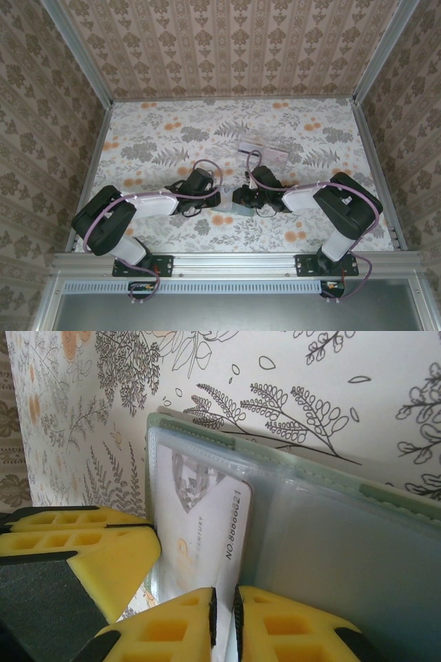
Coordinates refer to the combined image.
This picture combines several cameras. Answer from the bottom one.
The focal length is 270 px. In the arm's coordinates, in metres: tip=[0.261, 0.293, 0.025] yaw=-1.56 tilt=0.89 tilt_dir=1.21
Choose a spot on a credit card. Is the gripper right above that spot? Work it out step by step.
Credit card: at (200, 517)
Where the gripper would land: (233, 595)
Gap right in the picture: about -0.018 m
Gap up in the picture: about 0.025 m
Picture right, in the arm's axes = (cos(yaw), sin(yaw)) = (cos(-1.56), sin(-1.56)) = (0.011, -1.000)
Picture up, in the arm's axes = (-sin(yaw), cos(yaw)) = (1.000, 0.011)
Move = gap right * picture right + gap up * picture up = -0.018 * (0.011, -1.000) + 0.025 * (1.000, 0.011) = (0.025, 0.018) m
Target = tip + move = (0.261, 0.293) + (0.025, 0.018) = (0.286, 0.311) m
Length of the move = sqrt(0.025^2 + 0.018^2) = 0.031 m
Lined up (within 0.02 m)? 0.031 >= 0.02, so no
